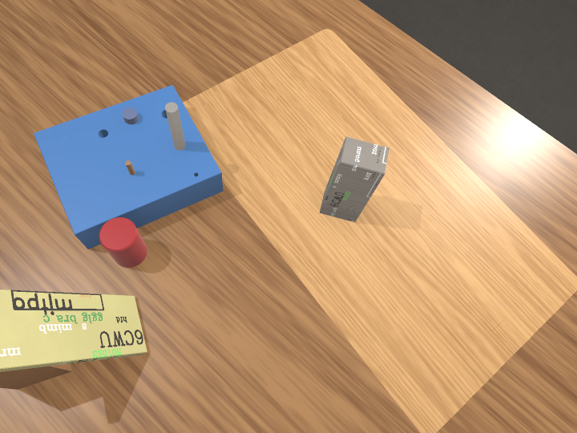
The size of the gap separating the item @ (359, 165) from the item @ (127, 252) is 18.7 cm.
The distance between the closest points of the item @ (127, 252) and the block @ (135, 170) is 0.5 cm.
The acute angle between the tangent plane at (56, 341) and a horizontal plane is 58°.
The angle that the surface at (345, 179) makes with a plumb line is 0°.
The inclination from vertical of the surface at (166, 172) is 90°.
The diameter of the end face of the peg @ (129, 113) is 1.5 cm.
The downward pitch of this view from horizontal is 66°.
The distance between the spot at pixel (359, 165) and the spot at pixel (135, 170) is 22.2 cm.
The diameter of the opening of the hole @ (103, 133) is 1.0 cm.
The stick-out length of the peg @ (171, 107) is 6.4 cm.
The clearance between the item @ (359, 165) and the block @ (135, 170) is 11.0 cm.
